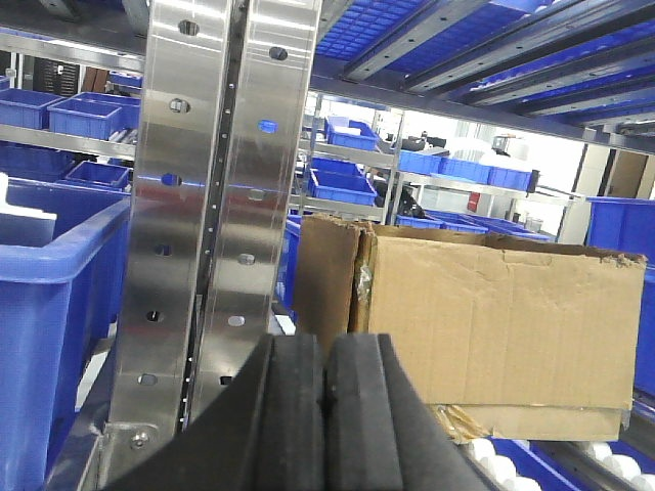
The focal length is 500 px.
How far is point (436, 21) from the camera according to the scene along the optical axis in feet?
2.078

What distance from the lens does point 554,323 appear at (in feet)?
1.698

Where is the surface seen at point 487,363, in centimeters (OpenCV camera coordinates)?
(16.9, 13.8, 49.9)

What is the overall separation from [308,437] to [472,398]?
1.529 ft

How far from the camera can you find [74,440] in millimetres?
339

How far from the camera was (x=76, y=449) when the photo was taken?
0.336 m

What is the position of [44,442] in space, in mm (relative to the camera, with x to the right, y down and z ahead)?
(-166, 135, 313)

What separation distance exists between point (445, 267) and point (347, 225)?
0.100m

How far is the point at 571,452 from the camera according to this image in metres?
0.562

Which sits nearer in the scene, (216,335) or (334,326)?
(216,335)

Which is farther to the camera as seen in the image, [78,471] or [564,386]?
[564,386]

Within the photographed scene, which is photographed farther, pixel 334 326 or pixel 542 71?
pixel 542 71

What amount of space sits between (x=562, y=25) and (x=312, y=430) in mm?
736

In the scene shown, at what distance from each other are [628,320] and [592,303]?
0.176 ft

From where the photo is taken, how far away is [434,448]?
0.074 metres

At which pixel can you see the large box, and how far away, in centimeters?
(491, 318), 49.6 centimeters

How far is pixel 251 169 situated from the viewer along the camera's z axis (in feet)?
1.153

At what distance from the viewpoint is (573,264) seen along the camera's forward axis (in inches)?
20.56
